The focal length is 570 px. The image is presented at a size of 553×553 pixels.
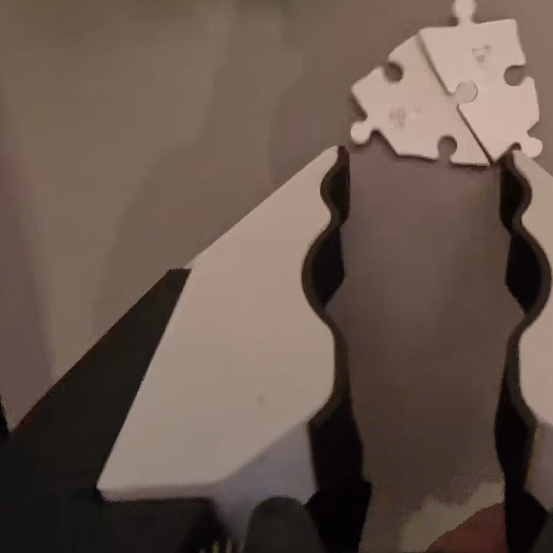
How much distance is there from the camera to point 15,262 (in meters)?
0.227

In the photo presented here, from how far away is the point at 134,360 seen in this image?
0.086m

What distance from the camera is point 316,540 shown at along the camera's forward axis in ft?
0.204

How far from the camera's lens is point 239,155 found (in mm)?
180

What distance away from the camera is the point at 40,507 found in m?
0.072

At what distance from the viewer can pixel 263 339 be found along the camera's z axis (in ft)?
0.279

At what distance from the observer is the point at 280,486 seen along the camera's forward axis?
2.89 inches
